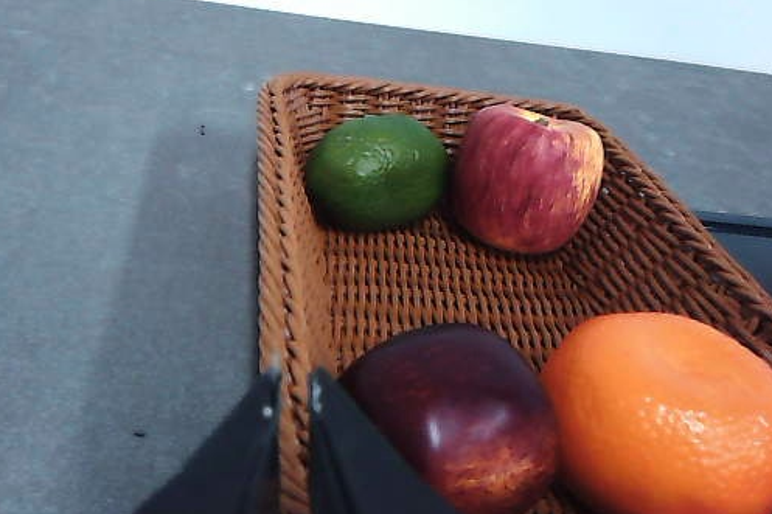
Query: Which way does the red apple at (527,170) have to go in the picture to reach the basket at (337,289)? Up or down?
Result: Down.
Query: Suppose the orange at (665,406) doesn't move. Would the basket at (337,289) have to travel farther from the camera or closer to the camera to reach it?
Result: Closer.
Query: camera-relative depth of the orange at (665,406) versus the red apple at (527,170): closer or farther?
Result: Closer.
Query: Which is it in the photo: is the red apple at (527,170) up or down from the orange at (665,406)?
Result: Up.
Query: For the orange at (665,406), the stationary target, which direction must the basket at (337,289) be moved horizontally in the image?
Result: Right.
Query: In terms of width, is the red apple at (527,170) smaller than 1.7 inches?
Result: No.
